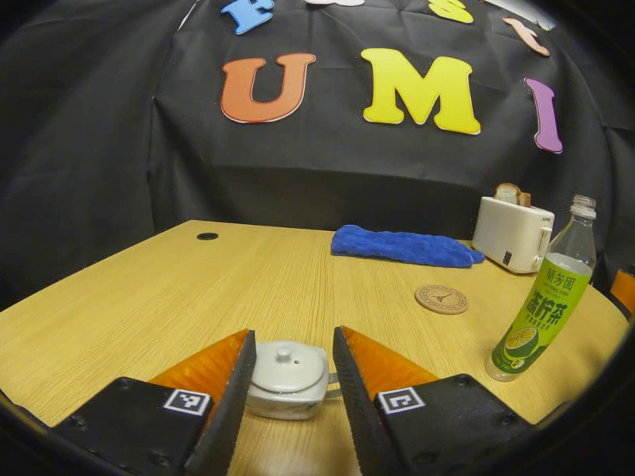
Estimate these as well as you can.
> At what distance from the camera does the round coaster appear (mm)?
About 335 mm.
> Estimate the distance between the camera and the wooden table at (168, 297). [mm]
About 292 mm.
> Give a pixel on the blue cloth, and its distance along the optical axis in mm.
(404, 247), 516 mm
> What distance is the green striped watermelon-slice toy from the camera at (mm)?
No green striped watermelon-slice toy visible.
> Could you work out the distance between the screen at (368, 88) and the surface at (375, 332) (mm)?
Can't see any screen.
